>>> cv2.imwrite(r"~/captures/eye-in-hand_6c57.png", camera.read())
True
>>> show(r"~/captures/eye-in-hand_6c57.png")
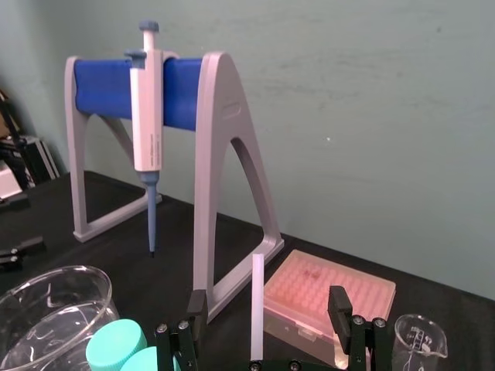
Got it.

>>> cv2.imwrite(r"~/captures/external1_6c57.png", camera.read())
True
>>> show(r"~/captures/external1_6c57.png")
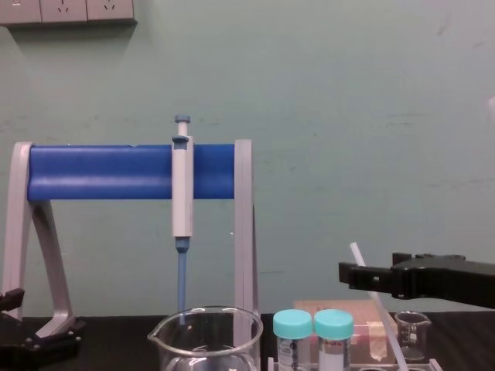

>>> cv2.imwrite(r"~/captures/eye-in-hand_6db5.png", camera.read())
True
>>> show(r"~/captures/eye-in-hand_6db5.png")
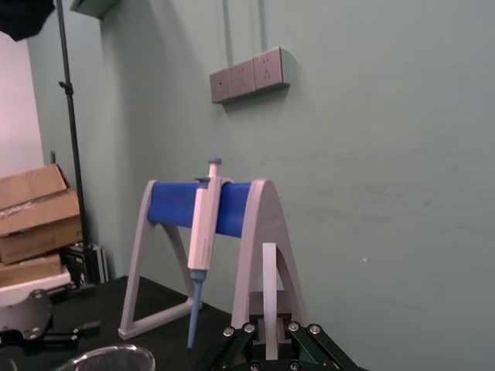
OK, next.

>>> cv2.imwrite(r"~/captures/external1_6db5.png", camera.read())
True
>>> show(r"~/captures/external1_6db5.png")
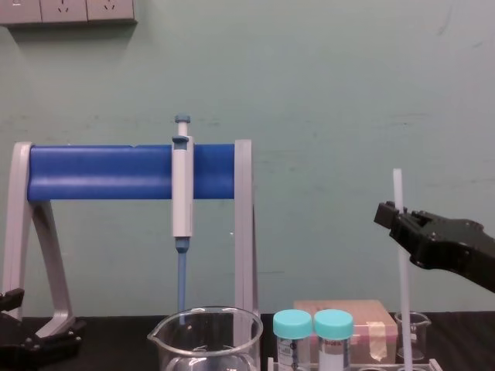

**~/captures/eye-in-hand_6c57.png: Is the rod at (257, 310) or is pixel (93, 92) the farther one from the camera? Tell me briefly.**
Pixel (93, 92), I'd say.

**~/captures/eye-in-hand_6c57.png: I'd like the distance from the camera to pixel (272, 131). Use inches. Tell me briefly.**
Its depth is about 28.9 in.

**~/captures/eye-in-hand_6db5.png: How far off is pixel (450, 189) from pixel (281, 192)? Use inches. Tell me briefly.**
It comes to 15.4 in.

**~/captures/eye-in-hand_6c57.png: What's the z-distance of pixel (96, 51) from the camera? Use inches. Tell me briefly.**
About 38.1 in from the camera.

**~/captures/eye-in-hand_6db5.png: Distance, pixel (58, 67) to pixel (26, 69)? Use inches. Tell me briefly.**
Around 22.5 in.

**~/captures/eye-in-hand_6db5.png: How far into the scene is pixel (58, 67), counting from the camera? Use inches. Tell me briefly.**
Roughly 72.5 in from the viewpoint.

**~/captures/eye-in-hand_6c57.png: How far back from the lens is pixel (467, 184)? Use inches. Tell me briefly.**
It's roughly 21.7 in from the lens.

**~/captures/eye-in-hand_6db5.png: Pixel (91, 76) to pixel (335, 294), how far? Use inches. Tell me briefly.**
Around 60.9 in.

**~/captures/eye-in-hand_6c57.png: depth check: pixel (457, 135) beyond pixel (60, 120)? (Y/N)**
N

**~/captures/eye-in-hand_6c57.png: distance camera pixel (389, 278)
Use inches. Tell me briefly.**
Estimated at 14.9 in.

